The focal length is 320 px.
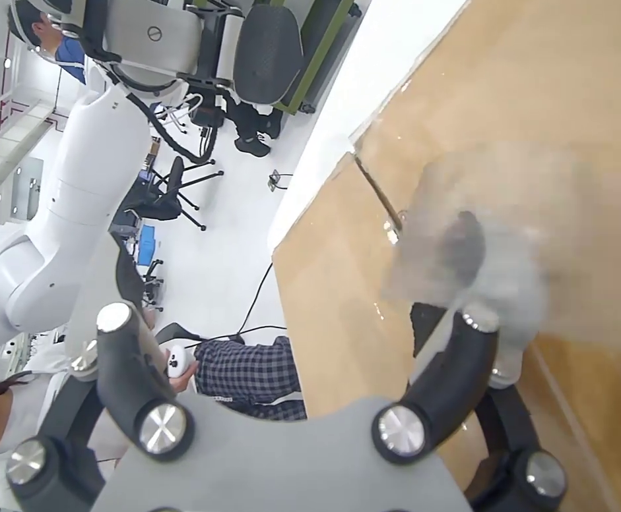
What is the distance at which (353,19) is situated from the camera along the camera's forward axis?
137.3cm

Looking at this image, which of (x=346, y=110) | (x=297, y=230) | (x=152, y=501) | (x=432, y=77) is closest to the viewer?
(x=152, y=501)

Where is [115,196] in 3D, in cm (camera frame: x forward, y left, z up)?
(31.9, 21.1, 6.3)

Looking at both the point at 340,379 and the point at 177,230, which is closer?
the point at 340,379

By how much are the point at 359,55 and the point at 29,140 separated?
21.239ft

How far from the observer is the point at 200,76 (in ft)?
0.631

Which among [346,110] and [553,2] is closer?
[553,2]

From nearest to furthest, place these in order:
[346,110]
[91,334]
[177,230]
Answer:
[91,334] < [346,110] < [177,230]

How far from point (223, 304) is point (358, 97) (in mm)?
2153

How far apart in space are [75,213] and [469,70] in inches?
14.45

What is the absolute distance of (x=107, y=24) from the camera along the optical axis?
0.159 m

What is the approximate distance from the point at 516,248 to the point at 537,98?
0.057 metres

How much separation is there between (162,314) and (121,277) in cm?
403.8

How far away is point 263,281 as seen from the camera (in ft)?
6.417

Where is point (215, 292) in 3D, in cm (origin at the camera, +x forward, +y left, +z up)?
(251.9, 77.4, -29.0)

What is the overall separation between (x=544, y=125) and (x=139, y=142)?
318 mm

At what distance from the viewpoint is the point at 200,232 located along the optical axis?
9.725 ft

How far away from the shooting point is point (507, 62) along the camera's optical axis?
0.109 m

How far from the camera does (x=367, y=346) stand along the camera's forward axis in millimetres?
164

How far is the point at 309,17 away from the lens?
4.530 feet

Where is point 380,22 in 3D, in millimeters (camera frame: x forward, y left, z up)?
(405, -100, 332)

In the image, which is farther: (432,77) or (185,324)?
(185,324)

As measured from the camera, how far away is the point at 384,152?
161 mm
